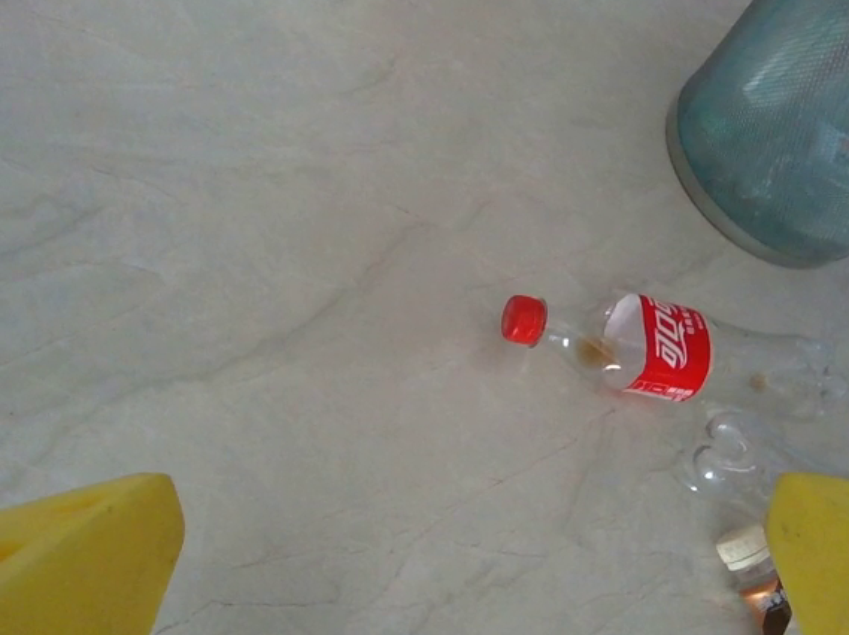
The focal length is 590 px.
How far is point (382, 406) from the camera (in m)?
0.355
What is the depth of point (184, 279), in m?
0.349
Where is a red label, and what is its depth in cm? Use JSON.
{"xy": [675, 374], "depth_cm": 36.2}
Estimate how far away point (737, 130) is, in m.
0.445
